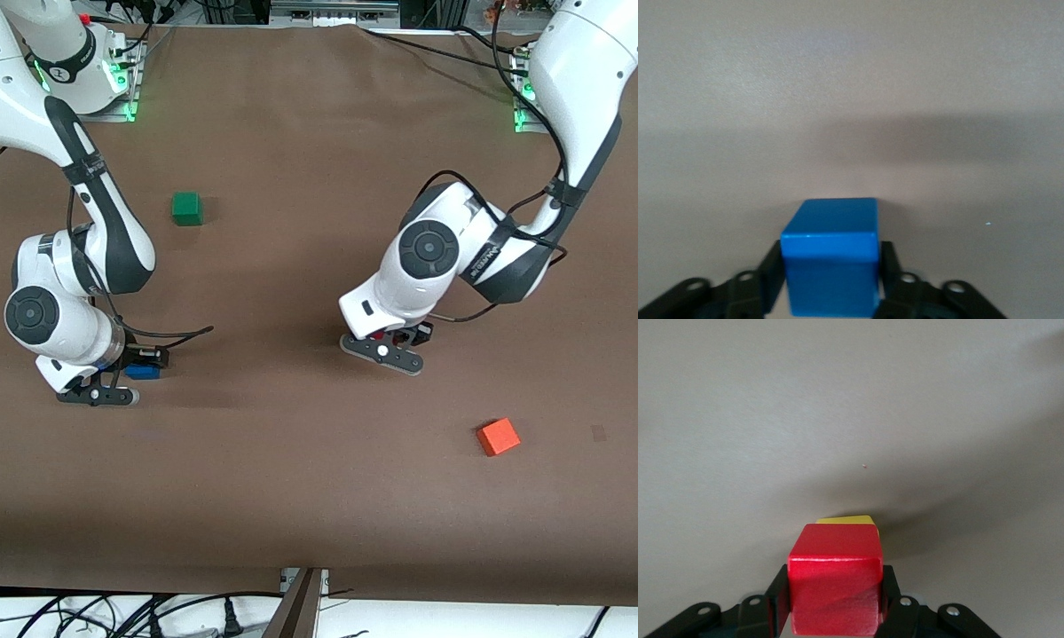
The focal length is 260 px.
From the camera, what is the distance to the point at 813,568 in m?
0.14

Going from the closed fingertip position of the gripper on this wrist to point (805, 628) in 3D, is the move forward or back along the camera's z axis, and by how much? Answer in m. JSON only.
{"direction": "back", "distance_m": 0.021}

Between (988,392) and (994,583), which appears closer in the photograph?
(988,392)

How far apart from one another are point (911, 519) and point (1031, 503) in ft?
0.39

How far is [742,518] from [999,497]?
240 mm

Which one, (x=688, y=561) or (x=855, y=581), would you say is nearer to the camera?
(x=855, y=581)

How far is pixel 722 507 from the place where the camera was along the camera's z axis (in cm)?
22.6

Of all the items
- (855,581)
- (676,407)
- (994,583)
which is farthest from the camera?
(994,583)

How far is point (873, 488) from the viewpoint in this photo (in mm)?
235

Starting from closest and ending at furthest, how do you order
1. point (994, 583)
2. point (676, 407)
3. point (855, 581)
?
1. point (855, 581)
2. point (676, 407)
3. point (994, 583)

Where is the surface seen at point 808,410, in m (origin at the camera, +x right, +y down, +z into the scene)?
(-0.039, -0.061, 0.222)

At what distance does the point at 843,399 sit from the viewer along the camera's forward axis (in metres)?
0.22

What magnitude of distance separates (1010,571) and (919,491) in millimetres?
127

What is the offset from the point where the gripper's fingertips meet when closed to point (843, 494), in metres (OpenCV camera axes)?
(0.002, -0.050, 0.069)

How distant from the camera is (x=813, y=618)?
0.466ft

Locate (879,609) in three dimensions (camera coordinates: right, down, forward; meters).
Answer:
(0.015, 0.070, 0.140)

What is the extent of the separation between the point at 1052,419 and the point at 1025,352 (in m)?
0.07

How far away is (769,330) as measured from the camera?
21.1cm

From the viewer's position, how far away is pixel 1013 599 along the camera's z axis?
261 millimetres

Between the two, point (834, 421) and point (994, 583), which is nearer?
point (834, 421)

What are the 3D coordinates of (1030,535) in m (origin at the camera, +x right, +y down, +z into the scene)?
(0.176, 0.054, 0.253)

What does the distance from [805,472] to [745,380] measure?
92mm

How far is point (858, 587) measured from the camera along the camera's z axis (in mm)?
138

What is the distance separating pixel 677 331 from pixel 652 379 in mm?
44

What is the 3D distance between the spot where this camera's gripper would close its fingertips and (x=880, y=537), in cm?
8.6

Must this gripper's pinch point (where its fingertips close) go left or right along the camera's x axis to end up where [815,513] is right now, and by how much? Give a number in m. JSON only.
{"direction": "left", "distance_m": 0.023}

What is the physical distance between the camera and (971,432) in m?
0.24
